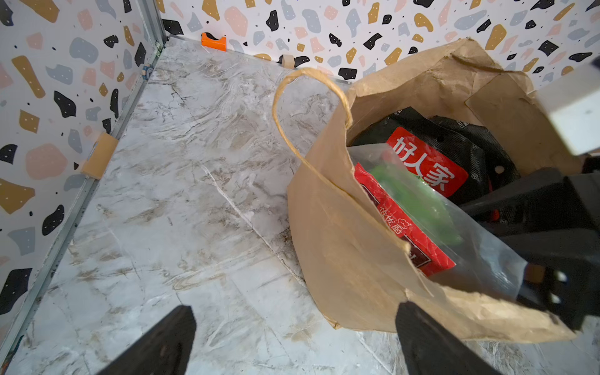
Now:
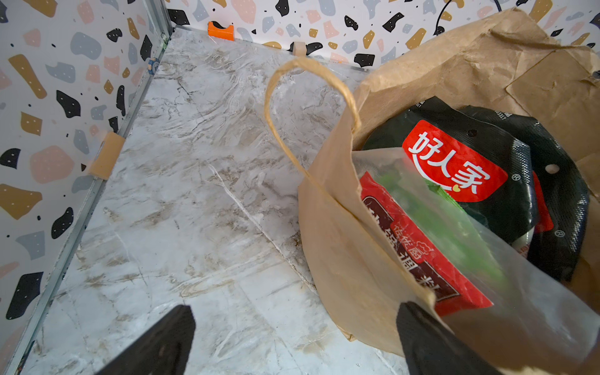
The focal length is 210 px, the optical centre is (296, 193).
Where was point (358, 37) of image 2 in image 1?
[342, 53]
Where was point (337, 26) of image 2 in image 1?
[323, 42]
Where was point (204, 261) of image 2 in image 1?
[197, 256]
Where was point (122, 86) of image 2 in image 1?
[116, 90]
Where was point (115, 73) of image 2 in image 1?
[110, 77]
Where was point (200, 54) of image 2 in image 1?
[193, 62]
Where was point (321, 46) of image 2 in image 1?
[308, 59]
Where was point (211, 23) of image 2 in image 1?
[204, 34]
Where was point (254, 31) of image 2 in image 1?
[245, 43]
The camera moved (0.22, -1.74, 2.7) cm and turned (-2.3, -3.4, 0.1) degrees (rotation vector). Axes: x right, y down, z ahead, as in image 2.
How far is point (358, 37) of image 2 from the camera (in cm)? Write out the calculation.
Same point in image 1: (342, 53)
Lens distortion: small, but non-square pixels can throw off triangulation
Estimated depth: about 53.6 cm
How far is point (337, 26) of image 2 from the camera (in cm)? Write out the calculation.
Same point in image 1: (323, 42)
Lens distortion: small, but non-square pixels can throw off triangulation
Estimated depth: about 51.6 cm
